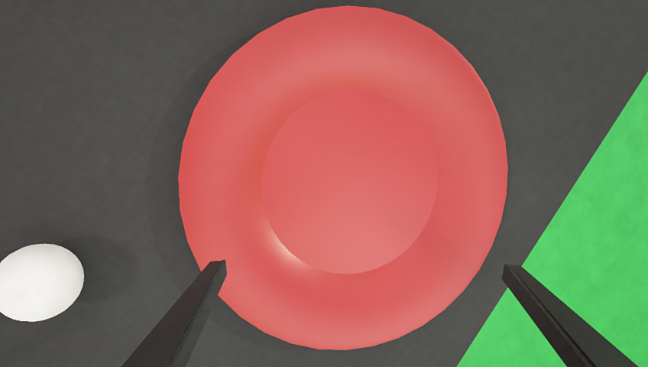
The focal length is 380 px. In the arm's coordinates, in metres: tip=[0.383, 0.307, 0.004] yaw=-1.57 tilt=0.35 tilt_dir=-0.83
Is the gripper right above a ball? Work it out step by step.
Ball: at (39, 282)
Where the gripper would land: (297, 205)
Gap right in the picture ≈ -0.107 m
Gap up in the picture ≈ -0.022 m
Picture right, in the arm's axes = (cos(yaw), sin(yaw)) = (cos(-1.57), sin(-1.57)) = (0.001, -1.000)
Picture up, in the arm's axes = (-sin(yaw), cos(yaw)) = (1.000, 0.001)
Move = gap right · picture right + gap up · picture up = -0.107 · (0.001, -1.000) + (-0.022) · (1.000, 0.001) = (-0.022, 0.107) m
Goal = tip + move = (0.383, 0.307) + (-0.022, 0.107) = (0.361, 0.414) m
Length of the move = √((-0.022)² + 0.107²) = 0.109 m
Lined up (within 0.02 m)? 0.109 ≥ 0.02, so no
